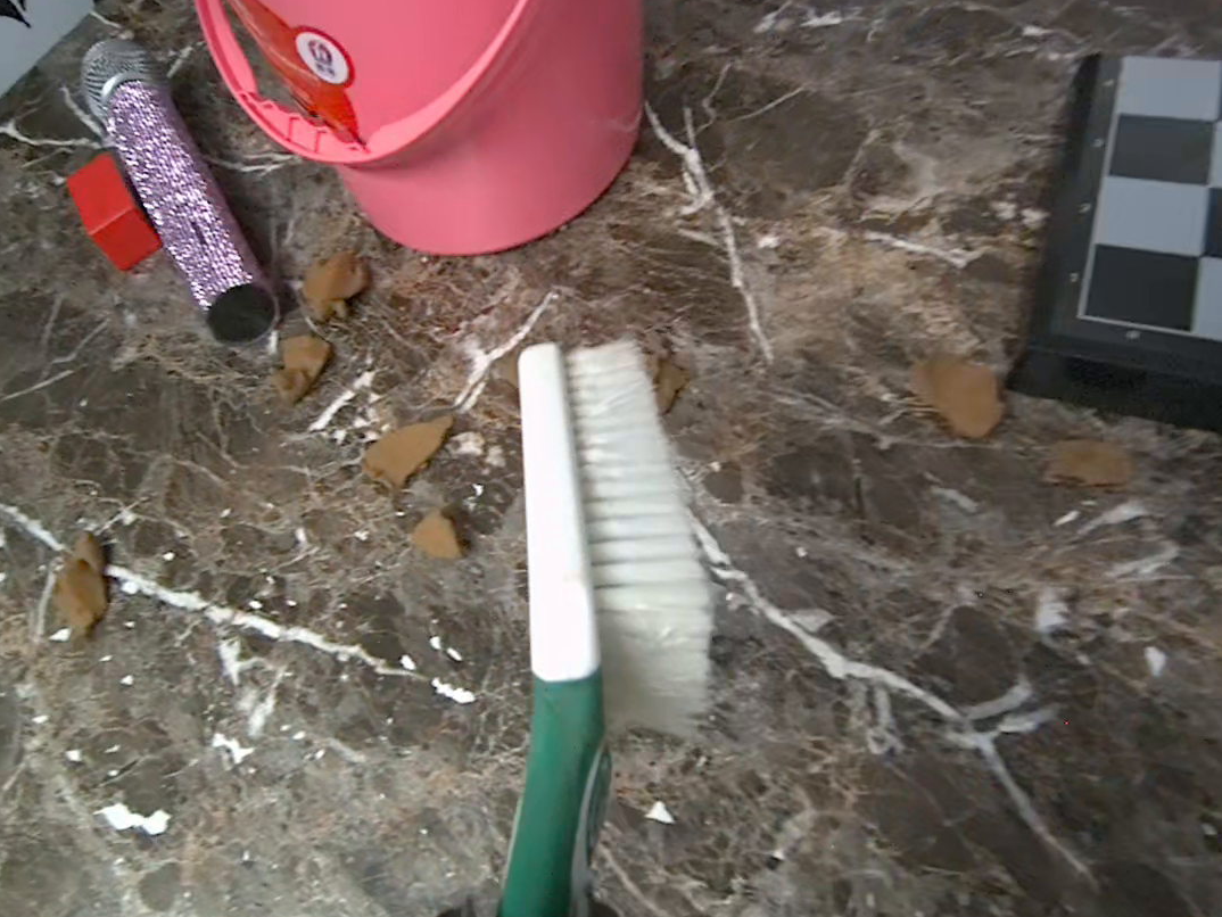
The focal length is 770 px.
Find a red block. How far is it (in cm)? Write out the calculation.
Position in the image: (120, 229)
Edges: (84, 167), (138, 263)
Span in pixels = √((138 - 84)² + (263 - 167)²) = 110 px
Physical span ≈ 6.3 cm
Distance from the camera = focal length × physical span / span in pixels = 770 × 6.3 / 110 = 44.1 cm
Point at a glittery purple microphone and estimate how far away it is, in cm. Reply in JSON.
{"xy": [128, 87], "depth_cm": 44.5}
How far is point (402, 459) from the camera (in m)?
0.339
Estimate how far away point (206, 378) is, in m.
0.393
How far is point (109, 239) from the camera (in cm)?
42.7
